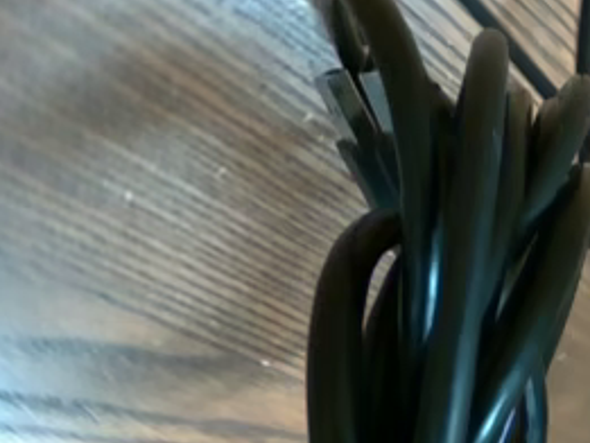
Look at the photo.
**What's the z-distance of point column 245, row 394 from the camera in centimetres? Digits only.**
22.0

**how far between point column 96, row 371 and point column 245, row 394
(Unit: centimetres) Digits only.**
4.3

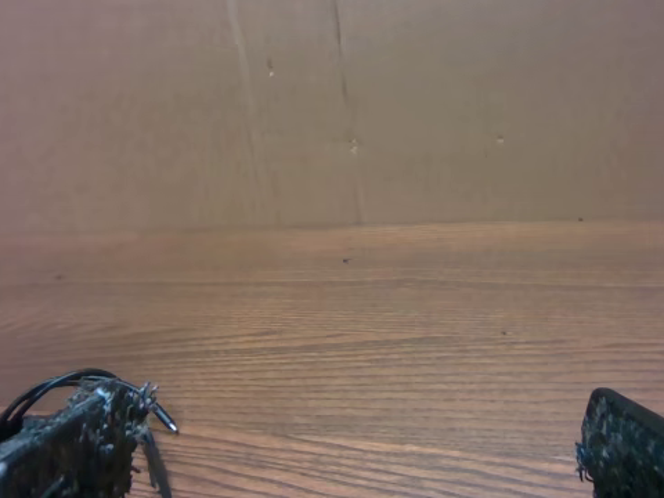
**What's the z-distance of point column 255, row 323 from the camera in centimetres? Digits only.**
46.7

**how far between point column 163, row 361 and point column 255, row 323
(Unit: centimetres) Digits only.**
9.1

